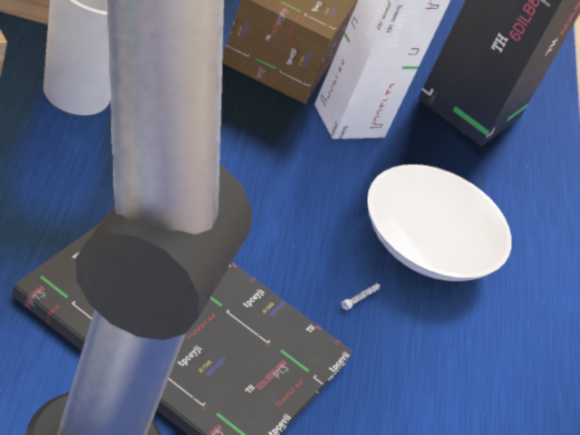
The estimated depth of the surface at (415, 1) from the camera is 33.3 inches.
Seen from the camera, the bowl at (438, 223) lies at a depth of 34.9 inches.
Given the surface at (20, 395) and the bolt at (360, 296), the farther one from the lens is the bolt at (360, 296).
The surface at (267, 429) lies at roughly 27.8 inches from the camera.
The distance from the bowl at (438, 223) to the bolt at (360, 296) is 4.2 inches.
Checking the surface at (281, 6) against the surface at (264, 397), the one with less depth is the surface at (264, 397).
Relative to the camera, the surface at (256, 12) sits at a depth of 35.8 inches.
